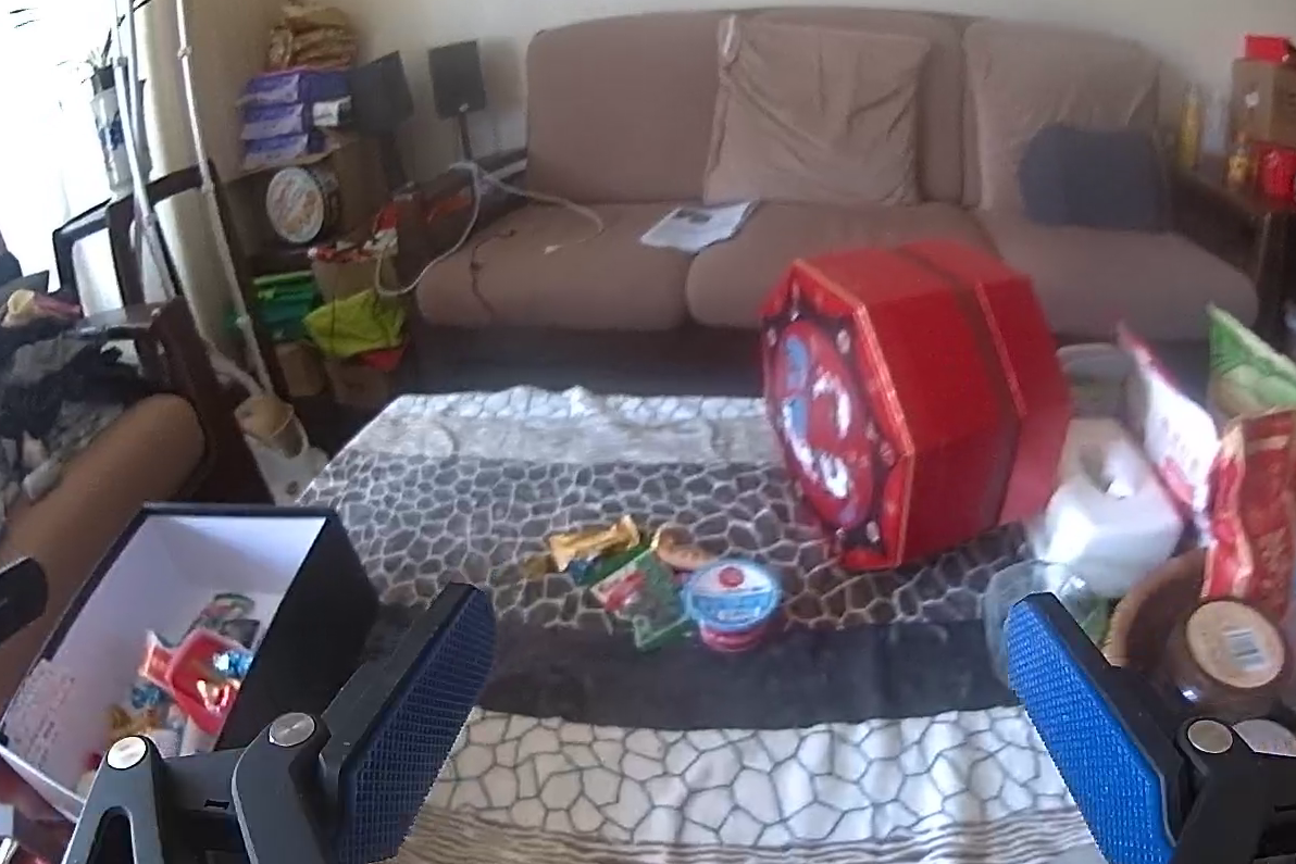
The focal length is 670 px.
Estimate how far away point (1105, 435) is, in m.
0.579
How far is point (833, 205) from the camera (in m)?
1.560
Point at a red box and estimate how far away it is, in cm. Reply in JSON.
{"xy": [918, 395], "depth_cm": 44.7}
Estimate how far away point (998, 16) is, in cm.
162.7
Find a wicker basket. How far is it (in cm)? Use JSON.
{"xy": [1142, 625], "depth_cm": 42.4}
